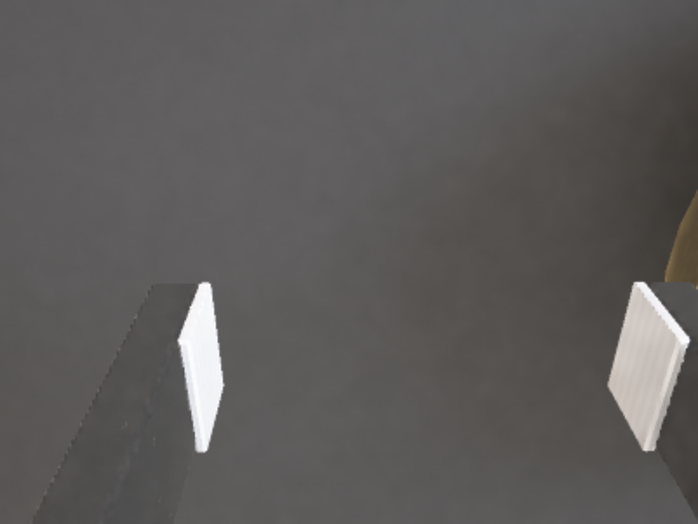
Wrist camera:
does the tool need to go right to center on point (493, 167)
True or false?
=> True
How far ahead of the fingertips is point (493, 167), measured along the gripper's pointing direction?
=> 6.8cm
